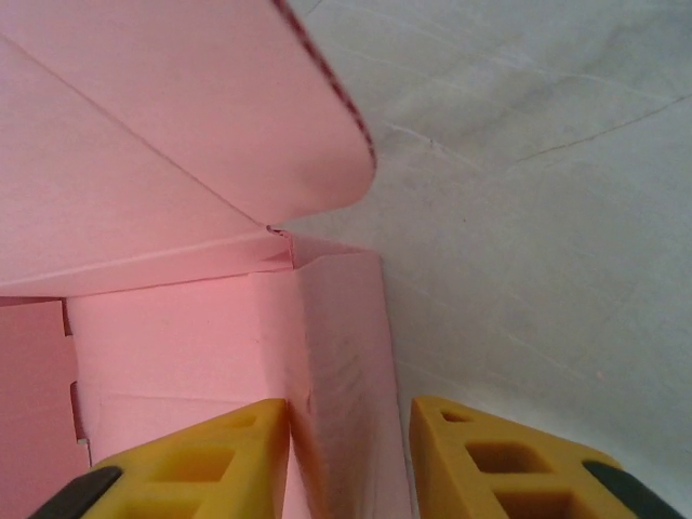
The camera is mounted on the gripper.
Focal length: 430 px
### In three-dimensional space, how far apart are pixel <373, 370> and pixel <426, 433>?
Just about 2.6 centimeters.

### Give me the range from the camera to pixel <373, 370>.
It's 10.0 centimeters away.

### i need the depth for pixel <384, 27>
It's about 10.9 centimeters away.

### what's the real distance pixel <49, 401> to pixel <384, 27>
Best guess: 18.3 centimeters.

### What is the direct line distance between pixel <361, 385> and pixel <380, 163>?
Around 5.7 centimeters, point to point.

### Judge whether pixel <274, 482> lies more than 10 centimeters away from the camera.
No.

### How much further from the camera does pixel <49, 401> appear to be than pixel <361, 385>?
Pixel <49, 401> sits 7.5 centimeters further back.

